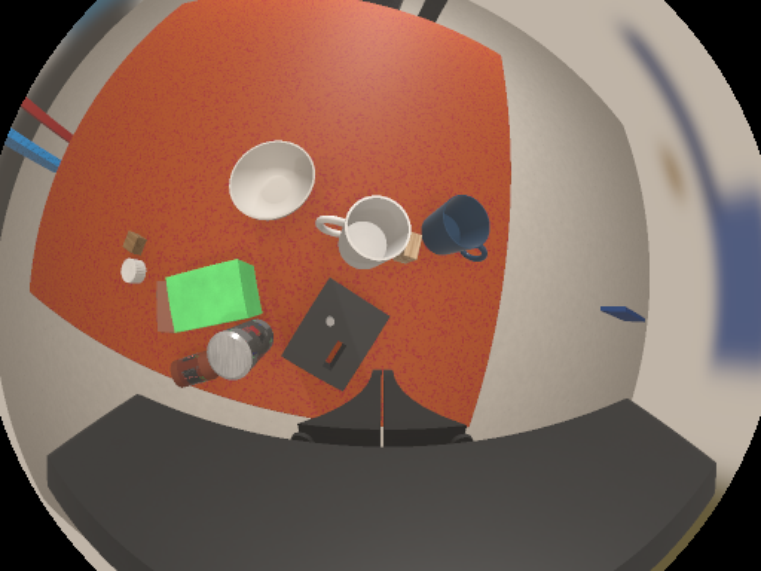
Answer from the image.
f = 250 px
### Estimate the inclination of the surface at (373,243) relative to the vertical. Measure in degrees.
Approximately 90°

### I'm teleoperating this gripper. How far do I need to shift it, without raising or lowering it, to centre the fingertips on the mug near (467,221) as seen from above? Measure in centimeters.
Approximately 22.1 cm

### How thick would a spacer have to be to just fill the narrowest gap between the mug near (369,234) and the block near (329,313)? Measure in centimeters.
Approximately 3.5 cm

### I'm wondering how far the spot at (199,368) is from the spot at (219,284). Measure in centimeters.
Approximately 13.5 cm

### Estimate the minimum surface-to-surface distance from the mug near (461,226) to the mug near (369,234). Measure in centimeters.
Approximately 5.7 cm

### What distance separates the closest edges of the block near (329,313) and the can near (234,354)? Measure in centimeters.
Approximately 2.0 cm

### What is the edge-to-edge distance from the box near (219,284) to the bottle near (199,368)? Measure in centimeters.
Approximately 3.7 cm

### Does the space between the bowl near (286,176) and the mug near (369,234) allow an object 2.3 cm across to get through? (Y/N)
Y

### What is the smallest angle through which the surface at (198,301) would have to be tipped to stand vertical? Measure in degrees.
Approximately 90°

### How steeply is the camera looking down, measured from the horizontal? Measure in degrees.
Approximately 76°

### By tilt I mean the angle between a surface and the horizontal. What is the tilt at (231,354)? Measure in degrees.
Approximately 0°

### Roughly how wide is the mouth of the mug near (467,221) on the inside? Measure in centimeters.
Approximately 7.8 cm

